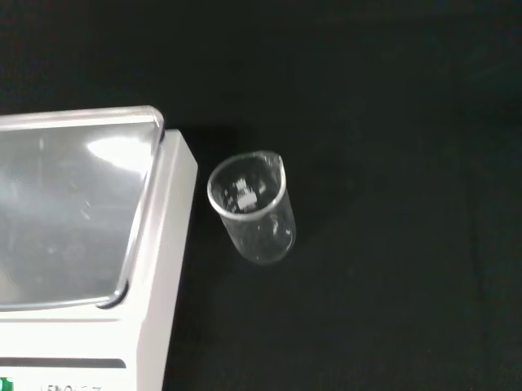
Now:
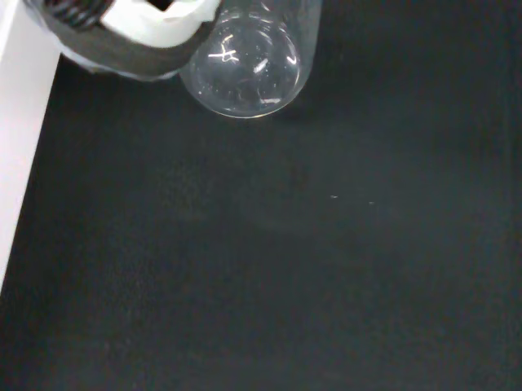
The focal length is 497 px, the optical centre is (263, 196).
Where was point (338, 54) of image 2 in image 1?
[349, 180]
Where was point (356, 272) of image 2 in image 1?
[370, 316]
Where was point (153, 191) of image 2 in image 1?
[244, 280]
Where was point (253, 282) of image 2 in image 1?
[306, 328]
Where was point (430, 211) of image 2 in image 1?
[417, 272]
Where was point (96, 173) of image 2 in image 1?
[213, 274]
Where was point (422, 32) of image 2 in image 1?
[404, 156]
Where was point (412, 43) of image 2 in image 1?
[398, 165]
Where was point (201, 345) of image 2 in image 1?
[278, 368]
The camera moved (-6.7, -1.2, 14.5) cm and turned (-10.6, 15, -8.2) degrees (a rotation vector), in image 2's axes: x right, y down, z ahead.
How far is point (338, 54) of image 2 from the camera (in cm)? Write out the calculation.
In image 1: (349, 180)
Lens distortion: small
Corrected for the turn = (349, 180) rotated by (10.6, -15, 8.2) degrees = (227, 90)
Parallax in x = 227 - 338 = -111 px
Pixels from centre = 227 - 263 = -36 px
Depth = (focal length * move right - pixels from centre * move ahead) / parallax = (497 * (-6.7) - (-36) * 14.5) / (-111) = (-3329.9 - (-522)) / (-111) = -2807.9 / (-111) = 25.3 cm
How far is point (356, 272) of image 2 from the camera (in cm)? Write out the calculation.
In image 1: (370, 316)
Lens distortion: small
Corrected for the turn = (370, 316) rotated by (10.6, -15, 8.2) degrees = (226, 225)
Parallax in x = 226 - 356 = -130 px
Pixels from centre = 226 - 263 = -37 px
Depth = (focal length * move right - pixels from centre * move ahead) / parallax = (497 * (-6.7) - (-37) * 14.5) / (-130) = (-3329.9 - (-536.5)) / (-130) = -2793.4 / (-130) = 21.5 cm
